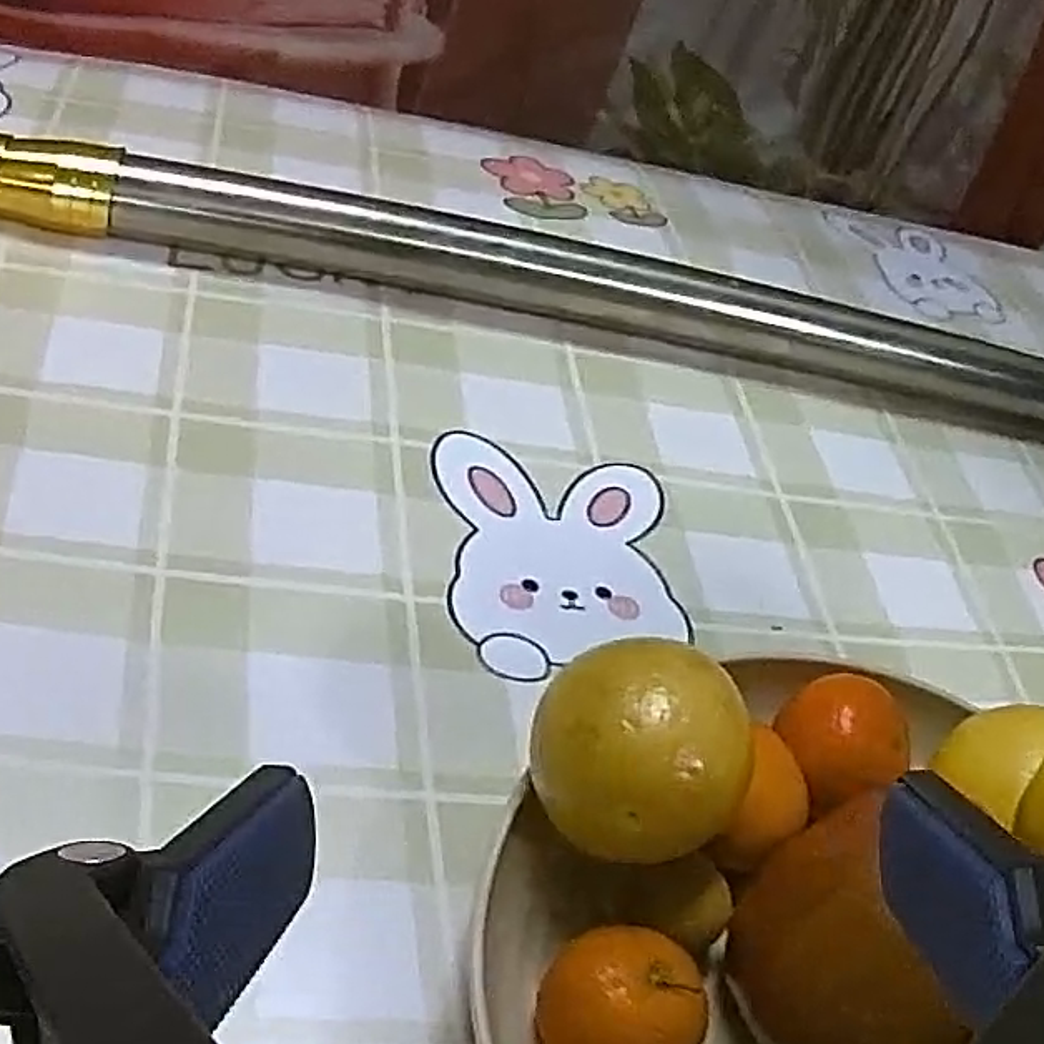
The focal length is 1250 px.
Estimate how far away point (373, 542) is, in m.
0.331
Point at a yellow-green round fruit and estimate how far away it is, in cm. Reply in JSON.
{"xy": [640, 748], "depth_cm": 23.3}
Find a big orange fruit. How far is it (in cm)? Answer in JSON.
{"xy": [832, 973], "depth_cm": 22.9}
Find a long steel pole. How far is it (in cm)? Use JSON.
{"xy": [615, 283], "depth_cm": 42.8}
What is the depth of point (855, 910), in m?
0.229
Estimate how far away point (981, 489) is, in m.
0.450
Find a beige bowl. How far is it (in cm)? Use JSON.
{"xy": [507, 973], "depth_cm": 23.8}
